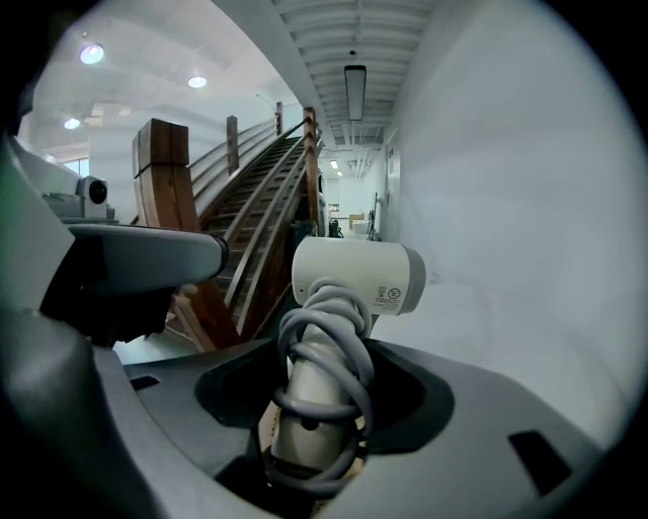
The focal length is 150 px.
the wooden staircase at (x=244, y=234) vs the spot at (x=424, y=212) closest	the spot at (x=424, y=212)
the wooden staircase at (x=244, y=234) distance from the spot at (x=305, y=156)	4.5 ft
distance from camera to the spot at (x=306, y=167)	6.8 ft
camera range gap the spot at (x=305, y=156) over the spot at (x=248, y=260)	3.3 ft
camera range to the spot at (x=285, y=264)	5.4 ft
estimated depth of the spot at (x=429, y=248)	3.9 ft
